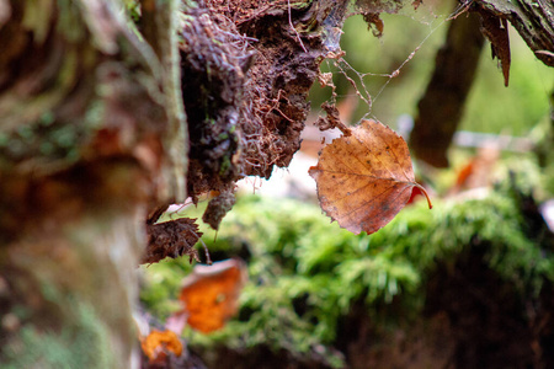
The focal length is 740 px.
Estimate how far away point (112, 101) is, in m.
0.196
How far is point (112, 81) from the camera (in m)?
0.197
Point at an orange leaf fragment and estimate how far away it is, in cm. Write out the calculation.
Position in the image: (365, 177)
Edge pixels: (344, 226), (387, 127)
Apparent size = sqrt((387 - 344)^2 + (226 - 127)^2) = 108 px
True size: about 4.2 cm
Distance = focal length * true size / apparent size = 740 * 4.2 / 108 = 28.8 cm
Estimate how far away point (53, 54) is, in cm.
19.9
